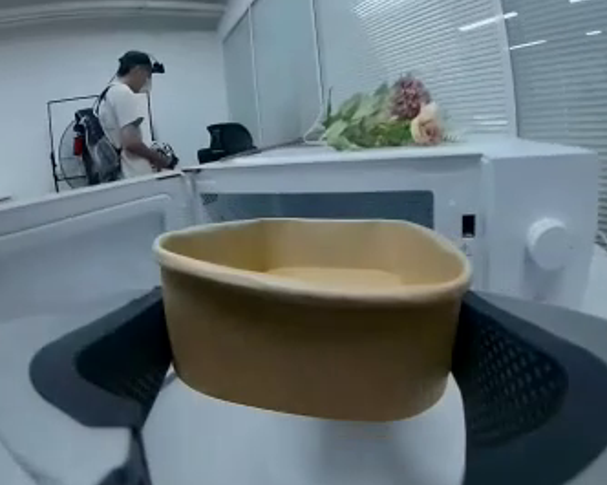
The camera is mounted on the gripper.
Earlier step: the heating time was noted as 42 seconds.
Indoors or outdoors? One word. Indoors
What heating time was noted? The heating time noted was 42 seconds.
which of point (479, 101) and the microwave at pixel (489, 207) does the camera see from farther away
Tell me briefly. Probably point (479, 101).
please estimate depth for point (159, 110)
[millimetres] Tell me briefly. Depth: 3421mm.
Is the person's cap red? No, it's dark.
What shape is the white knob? Round
